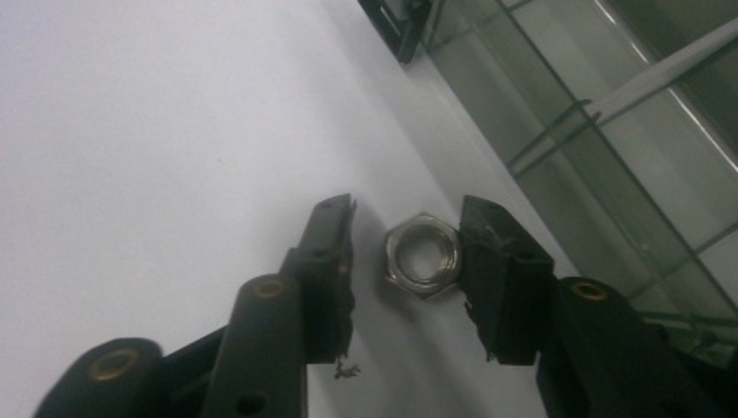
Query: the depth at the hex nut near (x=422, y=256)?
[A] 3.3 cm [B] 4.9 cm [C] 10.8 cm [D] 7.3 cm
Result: [C]
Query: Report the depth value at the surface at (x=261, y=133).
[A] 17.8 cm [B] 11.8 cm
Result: [B]
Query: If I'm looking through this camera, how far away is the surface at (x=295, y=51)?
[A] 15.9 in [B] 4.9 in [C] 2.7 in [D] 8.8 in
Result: [B]
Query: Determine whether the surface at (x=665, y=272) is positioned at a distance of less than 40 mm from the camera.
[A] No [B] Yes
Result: [A]
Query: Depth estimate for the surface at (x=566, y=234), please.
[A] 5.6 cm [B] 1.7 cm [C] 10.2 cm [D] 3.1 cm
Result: [C]
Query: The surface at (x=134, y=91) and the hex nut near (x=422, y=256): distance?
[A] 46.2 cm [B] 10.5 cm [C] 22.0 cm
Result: [B]
